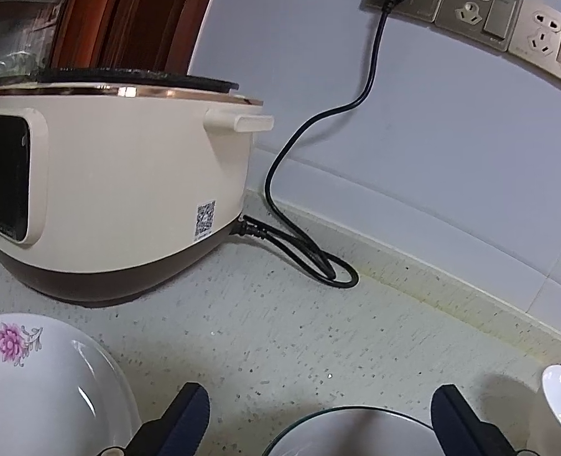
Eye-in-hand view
**From where this photo was taken, how far away is the cream rice cooker at (113, 190)?**
Around 19.5 cm

**If I drew a straight line from the cream rice cooker at (113, 190) to the surface at (487, 107), how long would it be?**
Around 35.8 cm

**Compare the depth of the surface at (125, 83) and the surface at (462, 256); which is closer to the camera?**
The surface at (125, 83)

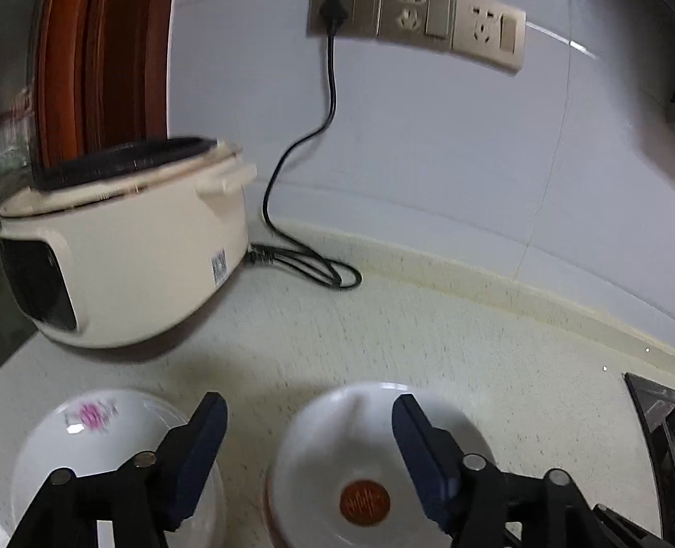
**From where this photo was taken, how far away is the surface at (499, 483)?**
Around 6.0 cm

**If I drew a straight line from the surface at (105, 427) to the surface at (481, 145), how long would it be?**
Around 45.8 cm

**Compare the depth of the surface at (497, 407) and the surface at (491, 134); which is closer to the camera?**
The surface at (497, 407)

